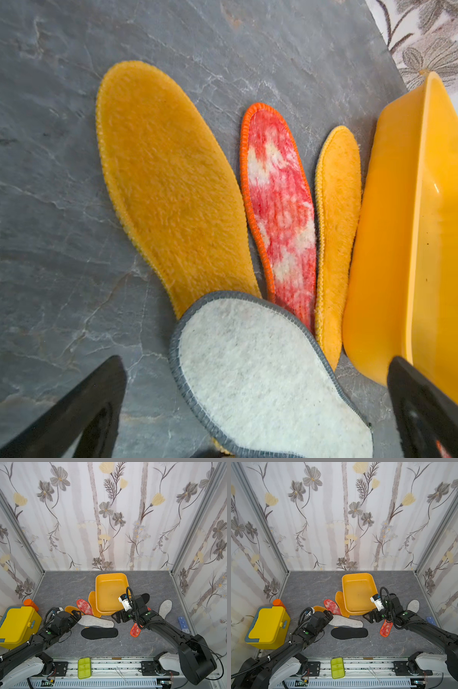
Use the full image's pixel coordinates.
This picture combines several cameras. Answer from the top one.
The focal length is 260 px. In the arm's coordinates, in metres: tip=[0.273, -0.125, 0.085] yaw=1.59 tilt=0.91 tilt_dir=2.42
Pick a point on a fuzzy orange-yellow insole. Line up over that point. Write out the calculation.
Fuzzy orange-yellow insole: pixel (171, 190)
Where the gripper would land: (190, 340)
Error right in the image: about -0.009 m
Error up in the image: about 0.077 m
Image right, in the arm's axes = (cos(yaw), sin(yaw)) = (cos(1.59), sin(1.59)) = (-0.019, 1.000)
Image up, in the arm's axes = (-sin(yaw), cos(yaw)) = (-1.000, -0.019)
Move = error right * image right + error up * image up = -0.009 * (-0.019, 1.000) + 0.077 * (-1.000, -0.019) = (-0.077, -0.010) m
Target = tip + move = (0.273, -0.125) + (-0.077, -0.010) = (0.196, -0.135) m
Distance to move = sqrt((-0.077)^2 + (-0.010)^2) = 0.078 m
Lined up before moving (within 0.02 m)? 0.078 >= 0.02, so no
